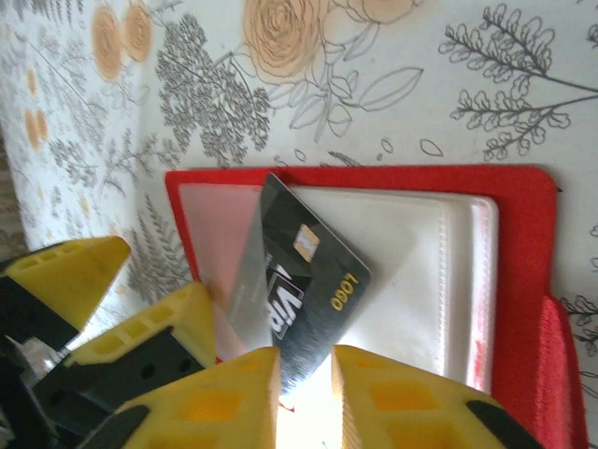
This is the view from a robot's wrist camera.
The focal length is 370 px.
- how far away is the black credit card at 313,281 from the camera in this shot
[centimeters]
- Approximately 12.4 centimeters.
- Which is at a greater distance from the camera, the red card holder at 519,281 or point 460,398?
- The red card holder at 519,281 sits farther back.
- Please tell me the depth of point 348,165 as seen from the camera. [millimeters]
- Close to 117 millimeters.
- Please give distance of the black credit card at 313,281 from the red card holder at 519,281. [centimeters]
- That's roughly 6.1 centimeters.
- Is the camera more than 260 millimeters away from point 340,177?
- No
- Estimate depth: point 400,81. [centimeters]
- Roughly 10.0 centimeters from the viewpoint.
